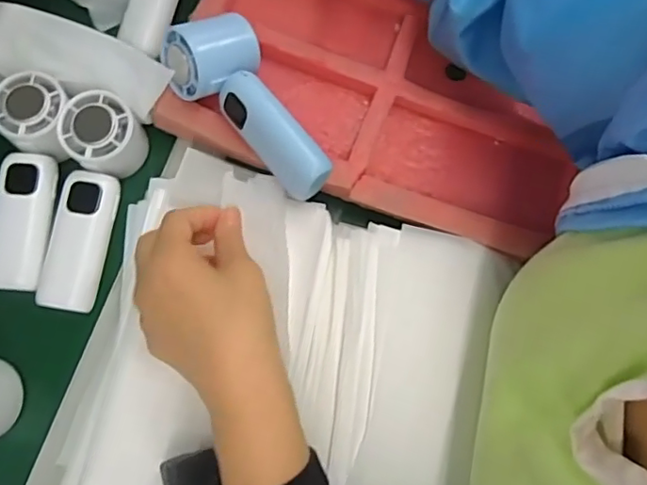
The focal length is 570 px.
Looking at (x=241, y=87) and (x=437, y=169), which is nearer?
(x=241, y=87)

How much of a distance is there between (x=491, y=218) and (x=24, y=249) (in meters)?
0.329

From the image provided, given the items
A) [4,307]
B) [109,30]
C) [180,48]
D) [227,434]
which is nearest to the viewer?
[227,434]

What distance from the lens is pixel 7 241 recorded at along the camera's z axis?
1.246 ft

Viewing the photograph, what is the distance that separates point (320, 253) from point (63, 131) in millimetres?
203

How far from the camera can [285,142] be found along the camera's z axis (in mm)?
379

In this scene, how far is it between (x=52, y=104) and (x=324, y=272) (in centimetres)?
23.3

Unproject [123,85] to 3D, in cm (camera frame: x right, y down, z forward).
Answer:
(-14.7, -11.6, 39.6)

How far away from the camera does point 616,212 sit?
0.282m

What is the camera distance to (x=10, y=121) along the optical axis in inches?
14.92

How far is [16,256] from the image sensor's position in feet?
1.247

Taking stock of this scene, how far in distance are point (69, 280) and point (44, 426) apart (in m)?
0.100

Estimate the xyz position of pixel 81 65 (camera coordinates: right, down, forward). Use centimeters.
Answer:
(-17.8, -13.0, 39.2)

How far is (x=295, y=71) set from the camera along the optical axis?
44.9 cm

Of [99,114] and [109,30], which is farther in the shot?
[109,30]

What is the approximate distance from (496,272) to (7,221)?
1.131 feet

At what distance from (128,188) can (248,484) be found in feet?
0.780

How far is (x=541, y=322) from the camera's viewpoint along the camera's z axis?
0.305 m

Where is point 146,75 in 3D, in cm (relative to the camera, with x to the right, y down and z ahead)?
(-13.0, -12.2, 39.6)

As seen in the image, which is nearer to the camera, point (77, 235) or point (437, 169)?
point (77, 235)

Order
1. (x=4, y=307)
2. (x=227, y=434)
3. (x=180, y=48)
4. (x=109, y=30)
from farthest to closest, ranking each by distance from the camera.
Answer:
(x=109, y=30)
(x=4, y=307)
(x=180, y=48)
(x=227, y=434)

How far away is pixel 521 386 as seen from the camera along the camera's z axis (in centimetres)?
30.5

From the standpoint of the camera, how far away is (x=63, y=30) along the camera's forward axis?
392 millimetres
